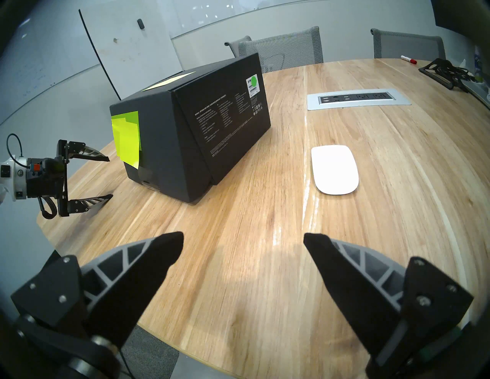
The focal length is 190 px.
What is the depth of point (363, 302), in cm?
5.8
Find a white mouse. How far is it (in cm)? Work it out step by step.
Pixel: (336, 174)
Edges: (313, 172), (356, 167)
Apparent size = sqrt((356 - 313)**2 + (172 - 167)**2) = 43 px
Actual size ~ 6.0 cm
Depth = focal length * actual size / apparent size = 190 * 6.0 / 43 = 26.5 cm
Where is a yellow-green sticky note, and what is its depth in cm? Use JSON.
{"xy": [125, 124], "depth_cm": 30.4}
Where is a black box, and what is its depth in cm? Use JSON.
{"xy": [201, 120], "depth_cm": 25.4}
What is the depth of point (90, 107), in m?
1.644
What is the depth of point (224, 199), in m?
0.277
